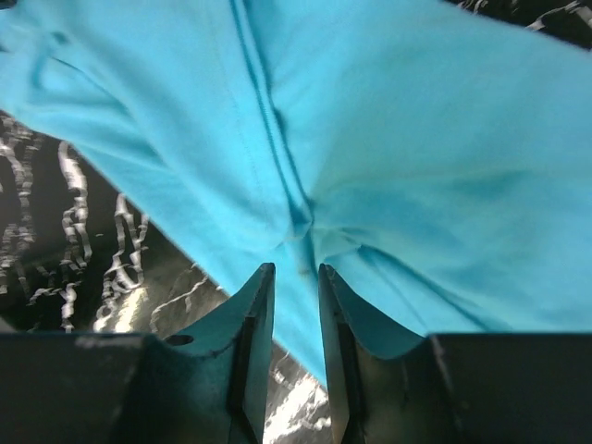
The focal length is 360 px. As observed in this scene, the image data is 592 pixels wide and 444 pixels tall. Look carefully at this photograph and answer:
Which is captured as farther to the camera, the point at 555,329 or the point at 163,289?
the point at 163,289

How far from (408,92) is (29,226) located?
288 mm

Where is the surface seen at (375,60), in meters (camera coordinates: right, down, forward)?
(0.028, -0.062, 0.135)

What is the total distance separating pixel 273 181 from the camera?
166 mm

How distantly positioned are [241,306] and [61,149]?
21.4 centimetres

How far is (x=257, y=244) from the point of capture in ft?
0.587

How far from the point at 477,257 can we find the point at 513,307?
2.7 cm

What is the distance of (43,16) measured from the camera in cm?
18.6

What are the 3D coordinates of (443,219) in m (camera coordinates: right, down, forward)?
(0.062, -0.003, 0.156)

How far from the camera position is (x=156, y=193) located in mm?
213

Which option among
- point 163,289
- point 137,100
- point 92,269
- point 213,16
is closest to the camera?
point 213,16

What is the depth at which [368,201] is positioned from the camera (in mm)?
157

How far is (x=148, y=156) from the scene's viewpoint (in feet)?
0.659

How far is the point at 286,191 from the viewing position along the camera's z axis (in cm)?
16.6

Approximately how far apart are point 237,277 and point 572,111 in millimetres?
171

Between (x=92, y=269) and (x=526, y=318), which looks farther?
(x=92, y=269)

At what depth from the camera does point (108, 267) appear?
252 millimetres
